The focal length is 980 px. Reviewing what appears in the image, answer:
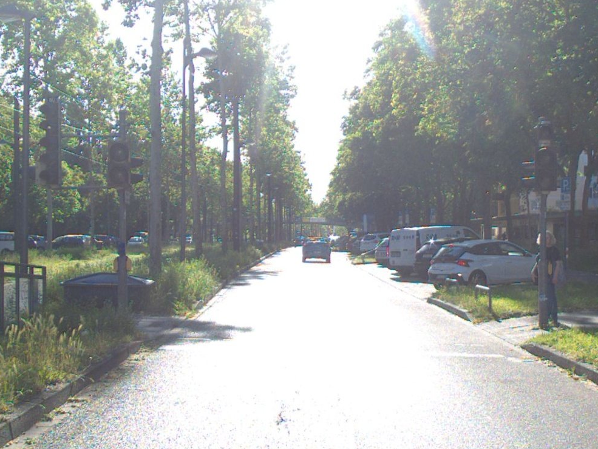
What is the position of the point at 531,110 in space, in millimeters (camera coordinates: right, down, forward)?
(9386, -4399, 39361)

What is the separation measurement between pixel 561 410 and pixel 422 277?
26.5 meters

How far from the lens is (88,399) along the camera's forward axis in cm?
914

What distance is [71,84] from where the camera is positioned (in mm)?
59763

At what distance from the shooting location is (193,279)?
21.5 m

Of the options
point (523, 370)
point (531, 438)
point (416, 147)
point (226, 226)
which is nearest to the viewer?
point (531, 438)

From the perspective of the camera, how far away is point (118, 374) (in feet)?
35.3

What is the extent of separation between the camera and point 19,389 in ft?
27.2

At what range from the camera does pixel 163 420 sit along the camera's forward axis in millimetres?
8211

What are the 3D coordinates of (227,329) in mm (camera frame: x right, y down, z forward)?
(-1176, 1661, 16262)

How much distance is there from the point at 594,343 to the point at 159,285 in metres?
10.2

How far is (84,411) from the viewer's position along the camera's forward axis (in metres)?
8.62

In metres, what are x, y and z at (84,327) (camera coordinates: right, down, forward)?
(-2.98, 1.37, 13.73)

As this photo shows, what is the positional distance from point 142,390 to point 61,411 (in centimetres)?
127

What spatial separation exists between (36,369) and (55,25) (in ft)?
162

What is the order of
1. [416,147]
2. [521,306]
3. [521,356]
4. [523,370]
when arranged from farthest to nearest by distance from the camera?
[416,147] → [521,306] → [521,356] → [523,370]

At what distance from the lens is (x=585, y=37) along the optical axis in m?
36.4

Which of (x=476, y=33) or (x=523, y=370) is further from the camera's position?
(x=476, y=33)

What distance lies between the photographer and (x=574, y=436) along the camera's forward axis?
25.3 feet

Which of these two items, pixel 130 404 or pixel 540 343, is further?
pixel 540 343

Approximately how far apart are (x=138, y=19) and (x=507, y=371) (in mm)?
25453

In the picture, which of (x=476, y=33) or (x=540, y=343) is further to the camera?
(x=476, y=33)

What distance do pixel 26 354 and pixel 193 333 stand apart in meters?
5.51
